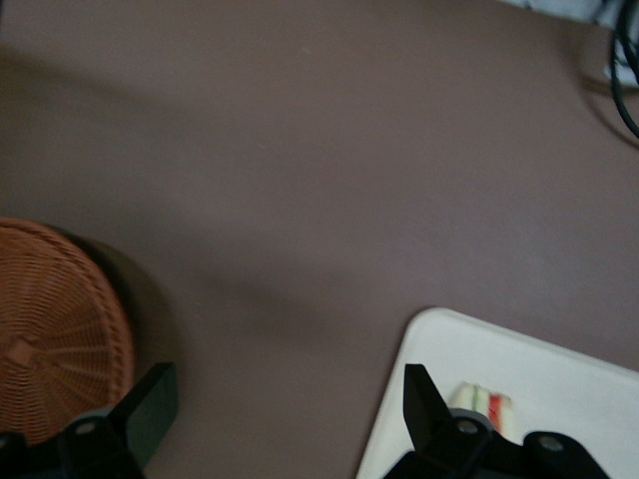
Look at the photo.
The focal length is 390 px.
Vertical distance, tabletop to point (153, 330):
0.000 metres
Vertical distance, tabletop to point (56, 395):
0.018 metres
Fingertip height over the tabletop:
0.243 metres
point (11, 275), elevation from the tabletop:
0.018 metres
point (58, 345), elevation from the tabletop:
0.018 metres
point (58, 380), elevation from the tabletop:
0.018 metres
